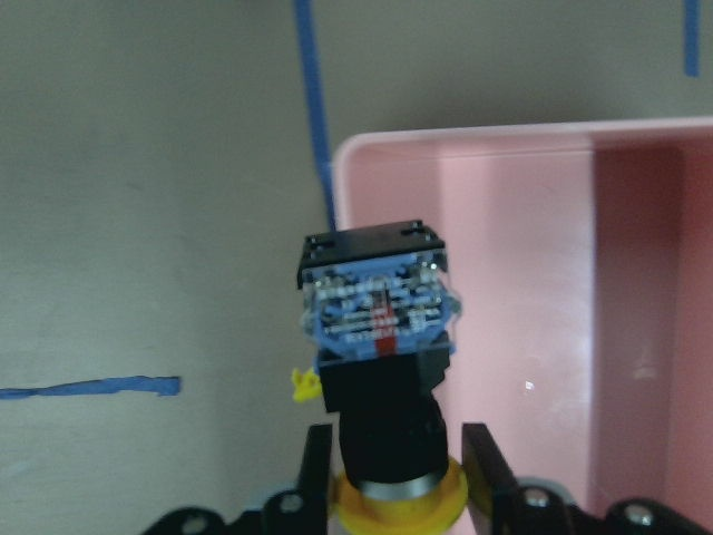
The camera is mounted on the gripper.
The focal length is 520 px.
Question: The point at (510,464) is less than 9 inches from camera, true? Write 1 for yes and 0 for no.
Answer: 0

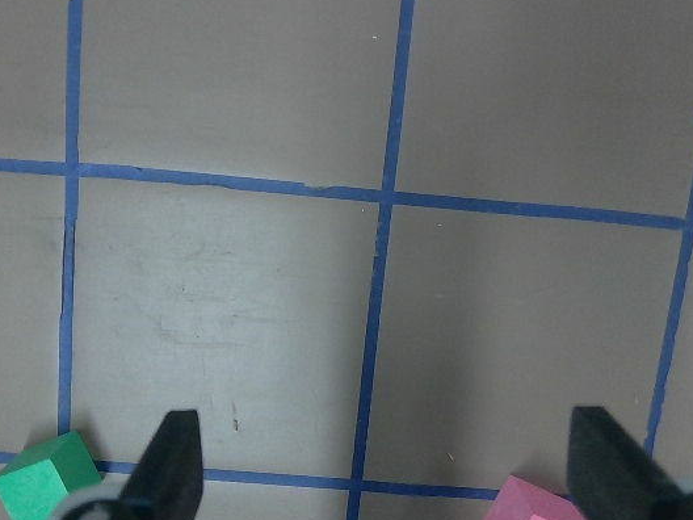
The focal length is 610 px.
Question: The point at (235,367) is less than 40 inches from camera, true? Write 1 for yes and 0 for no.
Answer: 1

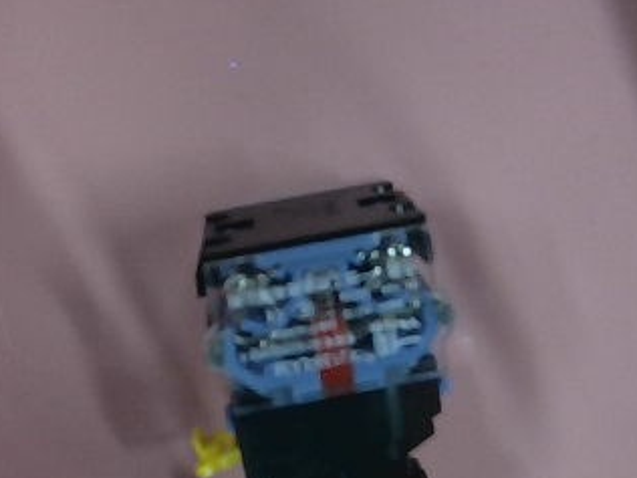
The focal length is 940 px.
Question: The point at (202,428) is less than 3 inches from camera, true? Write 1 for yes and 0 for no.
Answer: 0

